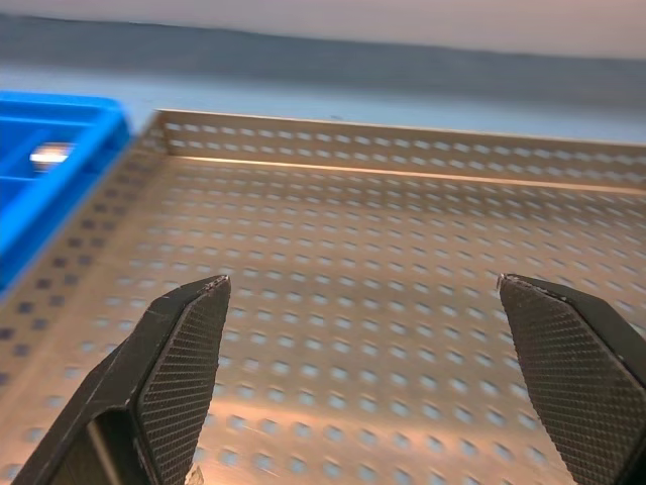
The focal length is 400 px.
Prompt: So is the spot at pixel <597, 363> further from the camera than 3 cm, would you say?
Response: yes

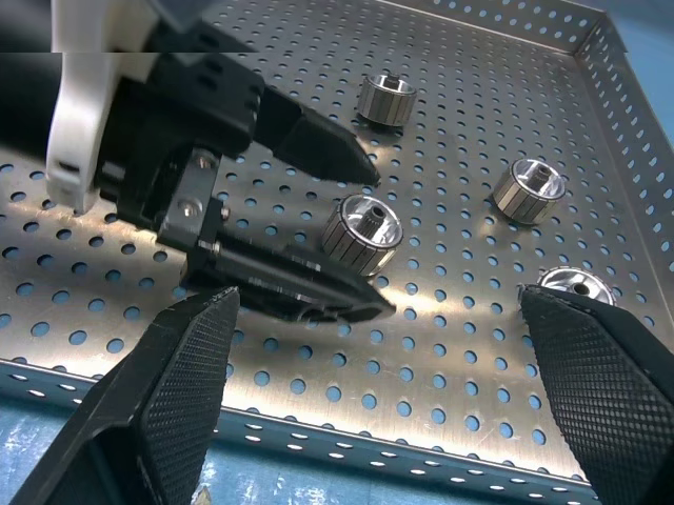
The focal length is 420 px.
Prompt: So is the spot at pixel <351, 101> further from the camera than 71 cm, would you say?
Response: no

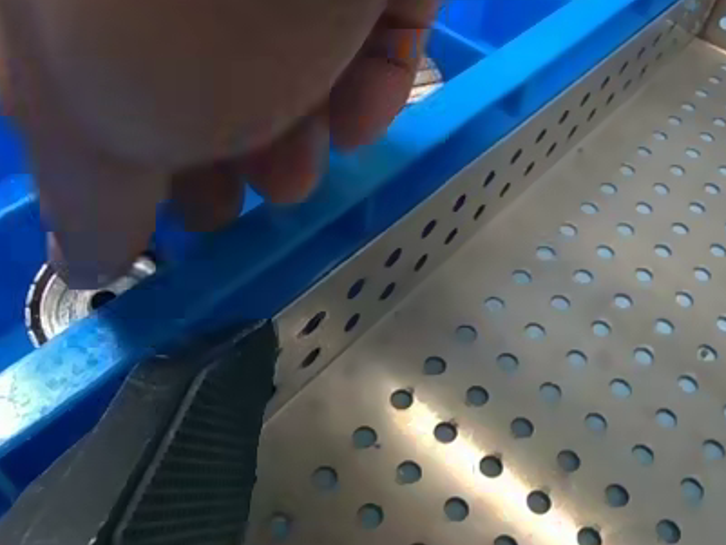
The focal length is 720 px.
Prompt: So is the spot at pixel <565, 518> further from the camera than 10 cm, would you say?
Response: yes

